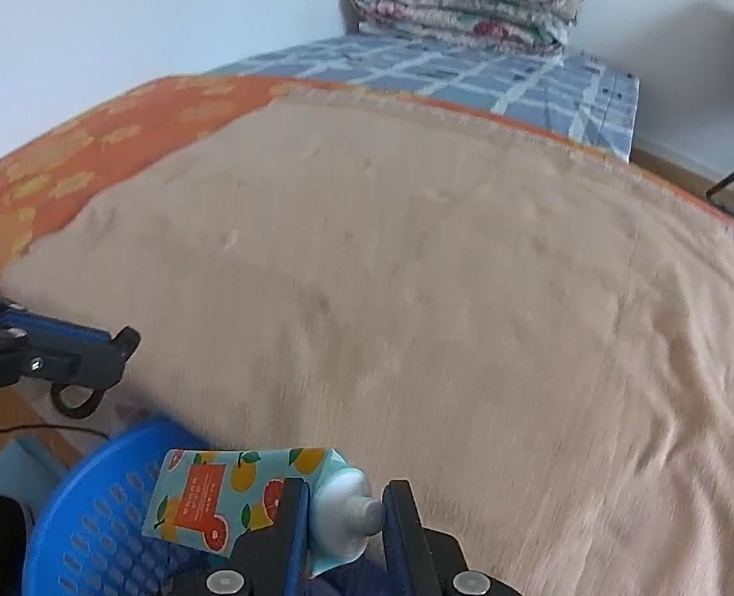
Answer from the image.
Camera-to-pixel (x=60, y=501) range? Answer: 25.8 cm.
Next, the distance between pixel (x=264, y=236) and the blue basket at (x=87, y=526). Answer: 27.1 cm.
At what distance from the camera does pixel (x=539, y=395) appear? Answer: 26.9 cm.
